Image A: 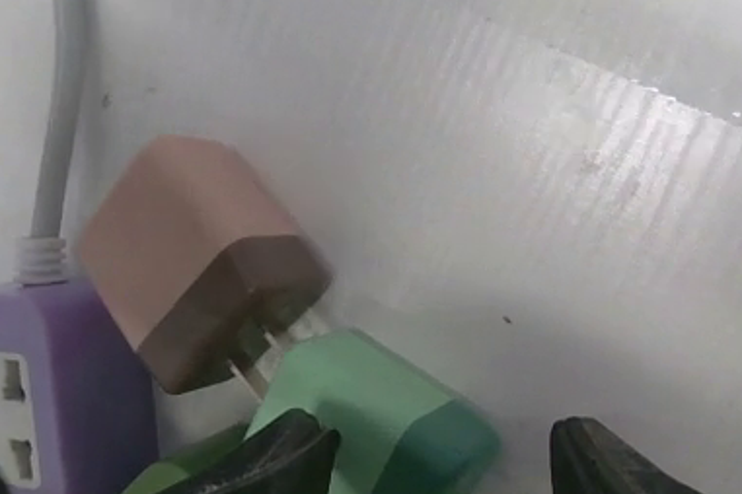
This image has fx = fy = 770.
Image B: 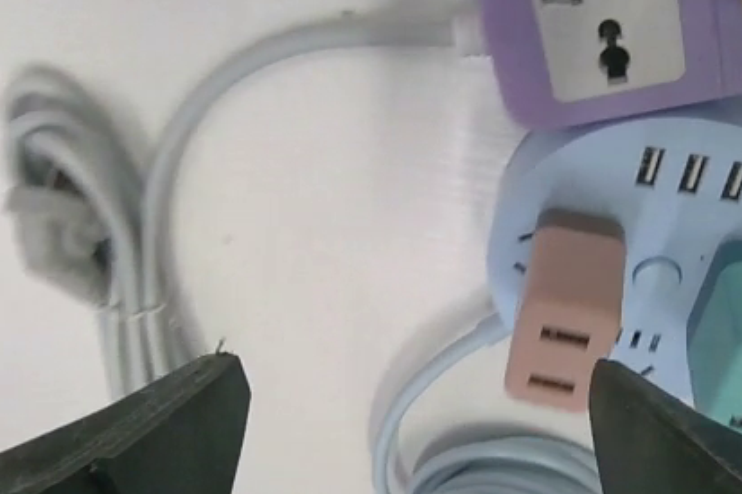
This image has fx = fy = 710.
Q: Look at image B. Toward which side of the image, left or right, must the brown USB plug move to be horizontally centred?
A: left
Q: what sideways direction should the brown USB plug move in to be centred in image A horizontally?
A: right
